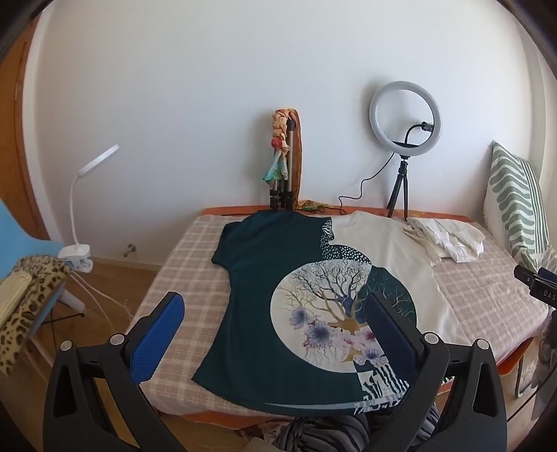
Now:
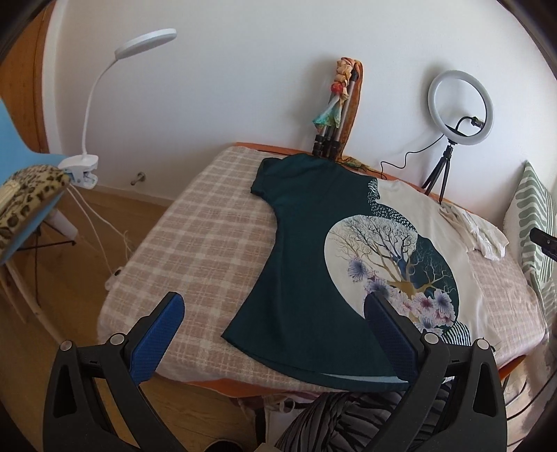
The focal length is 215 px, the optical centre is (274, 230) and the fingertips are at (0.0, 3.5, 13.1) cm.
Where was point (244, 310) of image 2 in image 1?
[206, 361]
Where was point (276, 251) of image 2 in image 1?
[227, 314]
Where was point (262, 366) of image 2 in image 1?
[220, 398]
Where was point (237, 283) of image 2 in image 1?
[202, 341]
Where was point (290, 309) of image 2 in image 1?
[239, 358]
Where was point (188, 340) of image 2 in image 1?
[170, 384]
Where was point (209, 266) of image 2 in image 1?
[182, 330]
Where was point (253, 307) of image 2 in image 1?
[212, 358]
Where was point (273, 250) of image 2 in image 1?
[225, 313]
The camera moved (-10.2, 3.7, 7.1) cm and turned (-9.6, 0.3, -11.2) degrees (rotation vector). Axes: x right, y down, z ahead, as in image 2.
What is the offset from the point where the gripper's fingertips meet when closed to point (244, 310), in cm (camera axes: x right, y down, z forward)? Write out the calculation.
In image 1: (206, 361)
Lens distortion: too large to triangulate
Depth by eye: about 22.3 cm
Right of the camera: about -3.3 cm
Down from the camera: about 8.8 cm
Offset = (right, down, depth) - fingertips = (-3.3, 8.8, 22.3) - (0.0, 3.5, 13.1) = (-3.3, 5.3, 9.2) cm
Would the fingertips close on that exact spot? no
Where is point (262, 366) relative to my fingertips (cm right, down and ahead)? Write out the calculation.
In image 1: (220, 398)
Lens distortion: too large to triangulate
Depth by eye: about 18.0 cm
Right of the camera: about -1.2 cm
Down from the camera: about 13.3 cm
Offset = (right, down, depth) - fingertips = (-1.2, 13.3, 18.0) - (0.0, 3.5, 13.1) = (-1.2, 9.8, 4.9) cm
Would the fingertips close on that exact spot? no
